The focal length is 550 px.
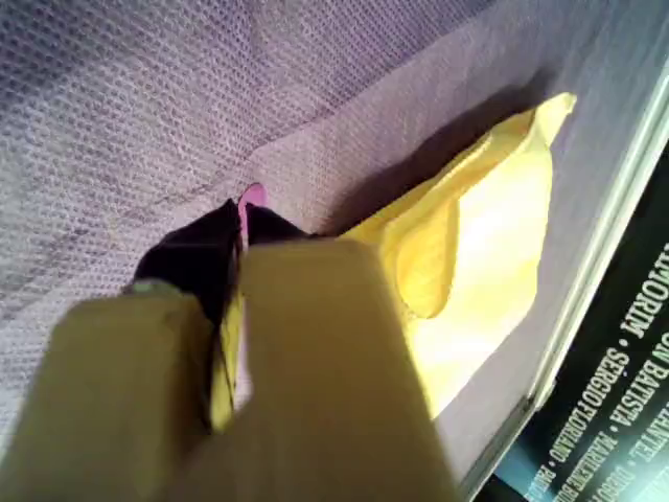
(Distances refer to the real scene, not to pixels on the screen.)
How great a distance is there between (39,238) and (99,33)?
0.033 meters

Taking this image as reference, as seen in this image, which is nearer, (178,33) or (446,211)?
(178,33)

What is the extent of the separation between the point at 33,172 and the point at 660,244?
2.155 feet

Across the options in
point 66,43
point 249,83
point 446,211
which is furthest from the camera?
point 446,211

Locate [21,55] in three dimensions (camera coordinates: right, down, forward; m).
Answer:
(-0.039, -0.027, 0.073)

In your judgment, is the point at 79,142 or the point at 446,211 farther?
the point at 446,211

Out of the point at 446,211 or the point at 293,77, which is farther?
the point at 446,211

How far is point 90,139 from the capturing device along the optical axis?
87 millimetres

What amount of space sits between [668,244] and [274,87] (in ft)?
2.008

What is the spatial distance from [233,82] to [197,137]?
0.012 m

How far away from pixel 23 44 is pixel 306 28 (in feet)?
0.183

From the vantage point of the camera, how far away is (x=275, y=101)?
0.374ft

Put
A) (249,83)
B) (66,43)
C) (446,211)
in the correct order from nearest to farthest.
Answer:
(66,43)
(249,83)
(446,211)

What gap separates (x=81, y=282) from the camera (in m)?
0.099

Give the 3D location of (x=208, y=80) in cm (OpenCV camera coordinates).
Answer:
(-1.9, -3.2, 9.8)

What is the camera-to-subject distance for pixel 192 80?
96 mm

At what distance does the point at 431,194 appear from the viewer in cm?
16.9

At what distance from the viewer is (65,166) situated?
3.38 inches

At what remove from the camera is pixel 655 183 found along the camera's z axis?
0.555 m

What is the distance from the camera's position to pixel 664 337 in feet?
2.149

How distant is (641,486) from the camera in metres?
0.838

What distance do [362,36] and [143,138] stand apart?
0.193 feet

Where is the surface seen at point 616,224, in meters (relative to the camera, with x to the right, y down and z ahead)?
(0.304, -0.035, 0.546)
